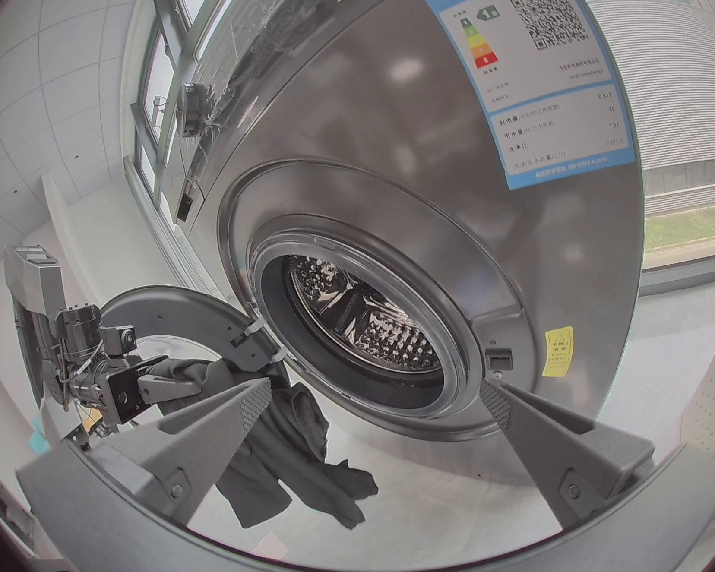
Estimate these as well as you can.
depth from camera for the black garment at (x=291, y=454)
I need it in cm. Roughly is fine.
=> The depth is 20 cm.
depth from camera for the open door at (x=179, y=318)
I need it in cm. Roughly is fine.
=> The depth is 33 cm.
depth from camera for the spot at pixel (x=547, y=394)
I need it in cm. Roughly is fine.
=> The depth is 15 cm.
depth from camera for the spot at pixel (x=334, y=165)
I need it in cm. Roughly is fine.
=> The depth is 13 cm.
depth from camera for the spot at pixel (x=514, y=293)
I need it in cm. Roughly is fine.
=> The depth is 12 cm.
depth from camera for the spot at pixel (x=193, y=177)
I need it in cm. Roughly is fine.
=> The depth is 23 cm.
